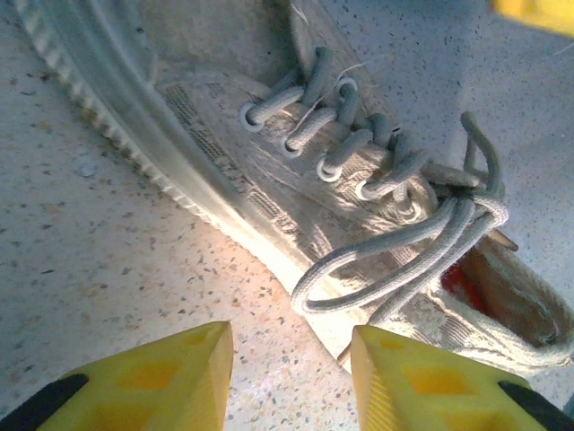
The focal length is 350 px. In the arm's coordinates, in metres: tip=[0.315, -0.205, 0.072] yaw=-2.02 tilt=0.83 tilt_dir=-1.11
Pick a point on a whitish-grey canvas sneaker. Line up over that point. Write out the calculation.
Whitish-grey canvas sneaker: at (230, 98)
Spot straight below the gripper: (210, 315)
Error right in the picture ≈ -0.015 m (measured in the arm's xy plane; from this camera angle, the point appears right of the landing spot)
Error up in the picture ≈ 0.070 m
Picture right, in the arm's axes = (cos(yaw), sin(yaw)) = (cos(-2.02), sin(-2.02)) = (-0.434, -0.901)
Picture up, in the arm's axes = (-sin(yaw), cos(yaw)) = (0.901, -0.434)
Move = error right × picture right + error up × picture up = -0.015 × (-0.434, -0.901) + 0.070 × (0.901, -0.434) = (0.070, -0.017) m
Target = tip + move = (0.315, -0.205) + (0.070, -0.017) = (0.385, -0.222) m
Distance to move = √(0.070² + (-0.017)²) = 0.072 m
Already lined up (within 0.02 m)? 0.072 ≥ 0.02, so no
